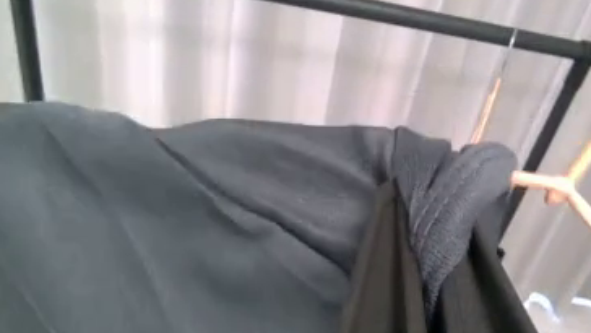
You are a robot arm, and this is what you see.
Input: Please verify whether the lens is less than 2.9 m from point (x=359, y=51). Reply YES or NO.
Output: YES
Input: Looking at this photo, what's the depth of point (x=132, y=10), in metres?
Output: 1.21 m
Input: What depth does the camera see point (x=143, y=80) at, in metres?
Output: 1.31 m
